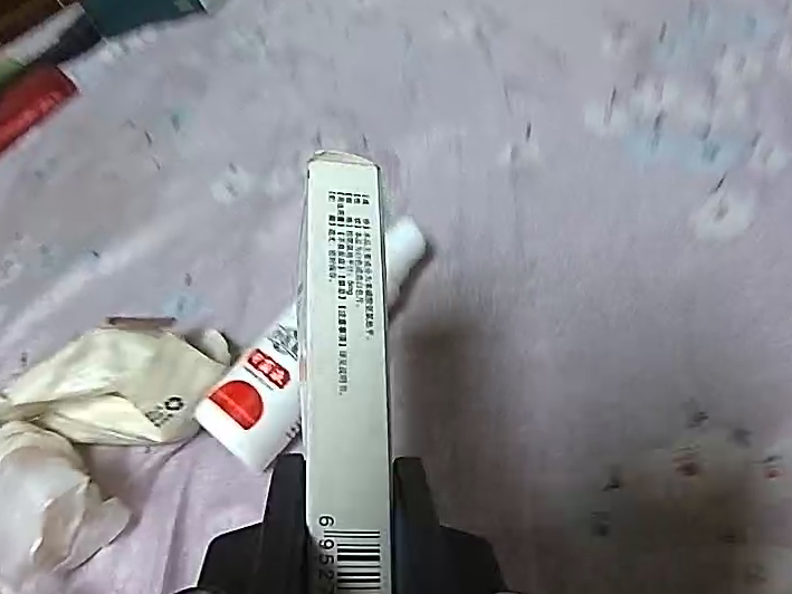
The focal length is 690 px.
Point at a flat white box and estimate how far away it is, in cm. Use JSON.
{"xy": [346, 421], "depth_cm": 10.7}
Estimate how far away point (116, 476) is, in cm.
24.8
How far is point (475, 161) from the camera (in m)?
0.271
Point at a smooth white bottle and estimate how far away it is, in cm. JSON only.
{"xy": [279, 376], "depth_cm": 20.9}
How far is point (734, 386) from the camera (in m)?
0.166
